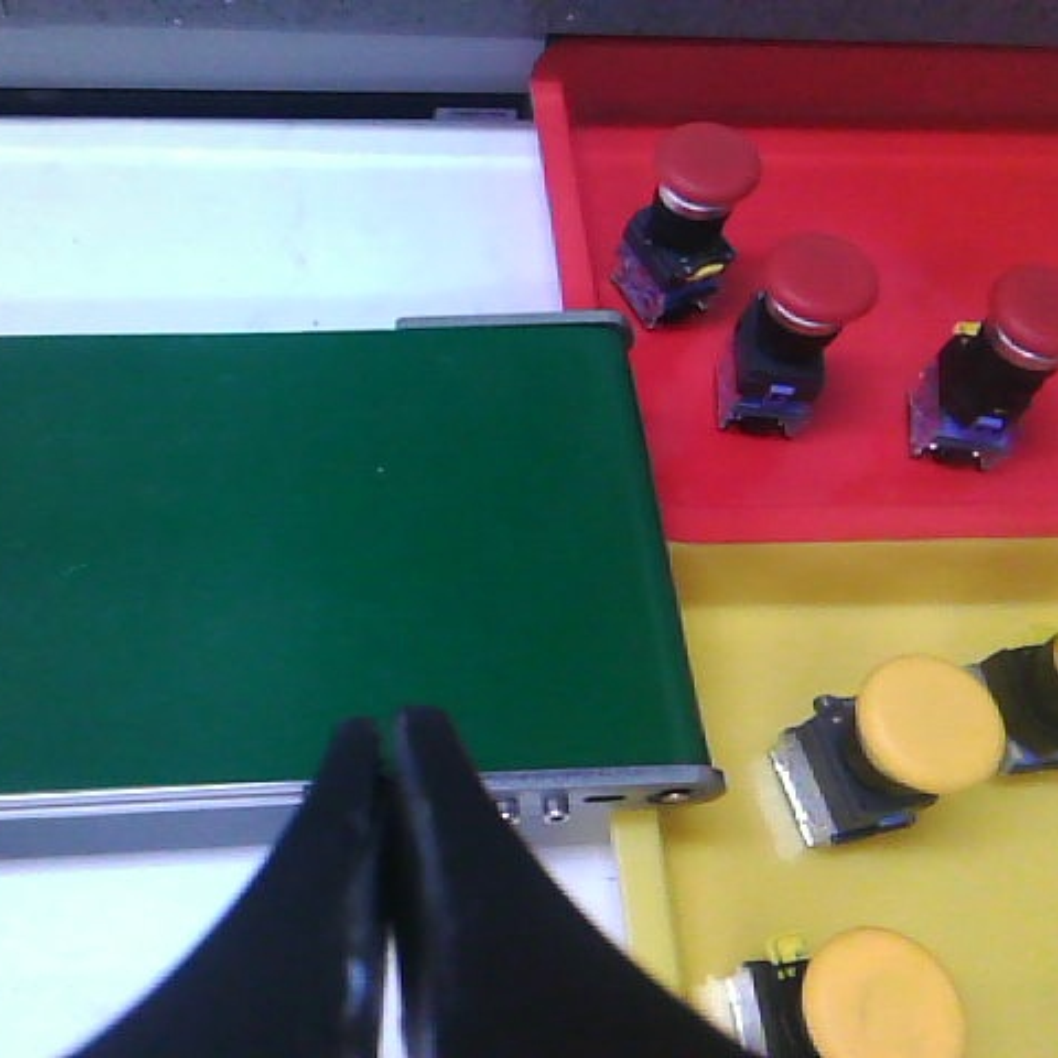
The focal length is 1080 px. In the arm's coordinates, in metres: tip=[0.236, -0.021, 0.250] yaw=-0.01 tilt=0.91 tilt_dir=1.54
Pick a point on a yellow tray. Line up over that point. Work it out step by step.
Yellow tray: pixel (787, 684)
Where the gripper would land: (395, 1044)
Error right in the image ≈ 0.137 m
Error up in the image ≈ 0.109 m
Image right, in the arm's axes = (cos(yaw), sin(yaw)) = (cos(-0.01), sin(-0.01)) = (1.000, -0.010)
Image up, in the arm's axes = (-sin(yaw), cos(yaw)) = (0.010, 1.000)
Move = error right × image right + error up × image up = 0.137 × (1.000, -0.010) + 0.109 × (0.010, 1.000) = (0.138, 0.108) m
Goal = tip + move = (0.236, -0.021) + (0.138, 0.108) = (0.374, 0.087) m
Distance to move = √(0.138² + 0.108²) = 0.175 m
Lined up to begin with (within 0.02 m)? 0.175 ≥ 0.02, so no
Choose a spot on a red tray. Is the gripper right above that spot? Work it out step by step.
Red tray: pixel (832, 474)
Where the gripper would land: (395, 1044)
Error right in the image ≈ 0.170 m
Error up in the image ≈ 0.193 m
Image right, in the arm's axes = (cos(yaw), sin(yaw)) = (cos(-0.01), sin(-0.01)) = (1.000, -0.010)
Image up, in the arm's axes = (-sin(yaw), cos(yaw)) = (0.010, 1.000)
Move = error right × image right + error up × image up = 0.170 × (1.000, -0.010) + 0.193 × (0.010, 1.000) = (0.172, 0.191) m
Goal = tip + move = (0.236, -0.021) + (0.172, 0.191) = (0.408, 0.170) m
Distance to move = √(0.172² + 0.191²) = 0.257 m
Lined up (within 0.02 m)? 0.257 ≥ 0.02, so no
